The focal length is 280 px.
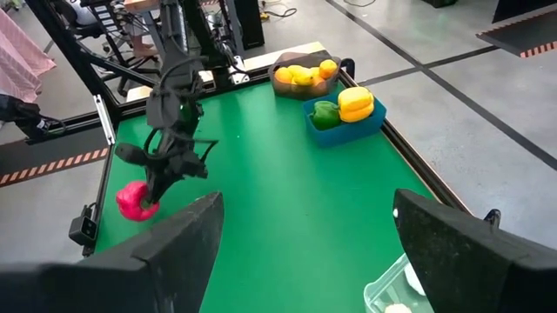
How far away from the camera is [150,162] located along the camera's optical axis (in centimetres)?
50.8

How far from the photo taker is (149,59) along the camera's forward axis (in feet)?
9.08

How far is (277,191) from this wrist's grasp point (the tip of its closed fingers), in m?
0.53

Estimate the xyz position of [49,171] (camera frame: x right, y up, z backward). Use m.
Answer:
(-1.744, -0.129, -2.134)

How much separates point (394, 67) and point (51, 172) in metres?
2.83

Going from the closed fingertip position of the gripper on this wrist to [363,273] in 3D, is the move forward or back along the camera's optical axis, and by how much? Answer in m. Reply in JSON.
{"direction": "forward", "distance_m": 0.381}

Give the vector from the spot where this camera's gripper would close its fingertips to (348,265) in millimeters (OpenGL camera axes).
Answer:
(116, -179, -394)

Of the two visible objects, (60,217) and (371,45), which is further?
(371,45)

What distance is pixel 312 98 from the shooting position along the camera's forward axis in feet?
2.75

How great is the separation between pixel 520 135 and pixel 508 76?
0.66 metres

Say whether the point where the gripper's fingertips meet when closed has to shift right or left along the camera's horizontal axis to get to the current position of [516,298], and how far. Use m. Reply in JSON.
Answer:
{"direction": "right", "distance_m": 0.038}

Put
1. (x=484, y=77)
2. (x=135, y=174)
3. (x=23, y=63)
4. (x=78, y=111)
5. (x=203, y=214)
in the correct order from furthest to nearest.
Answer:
1. (x=23, y=63)
2. (x=78, y=111)
3. (x=484, y=77)
4. (x=135, y=174)
5. (x=203, y=214)

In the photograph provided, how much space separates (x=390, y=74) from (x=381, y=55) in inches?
12.49

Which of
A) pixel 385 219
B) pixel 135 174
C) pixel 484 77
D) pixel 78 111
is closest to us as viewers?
pixel 385 219

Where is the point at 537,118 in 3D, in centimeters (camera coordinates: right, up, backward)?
(161.7, 22.5, -174.5)

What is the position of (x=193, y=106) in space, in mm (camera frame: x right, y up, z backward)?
(-158, 91, -529)

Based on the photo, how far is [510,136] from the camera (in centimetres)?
167.8

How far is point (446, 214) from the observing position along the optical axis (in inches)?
3.18

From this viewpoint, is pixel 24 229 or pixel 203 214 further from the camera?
pixel 24 229

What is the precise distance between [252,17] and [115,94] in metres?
1.45

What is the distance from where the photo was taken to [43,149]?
2.33 metres

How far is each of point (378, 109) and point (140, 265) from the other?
70.8 cm

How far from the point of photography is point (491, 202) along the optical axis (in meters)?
1.41

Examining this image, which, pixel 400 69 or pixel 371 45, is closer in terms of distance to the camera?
pixel 400 69

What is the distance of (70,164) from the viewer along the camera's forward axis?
215.5cm

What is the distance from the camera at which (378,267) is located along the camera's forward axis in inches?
19.45

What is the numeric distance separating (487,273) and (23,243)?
233.0cm
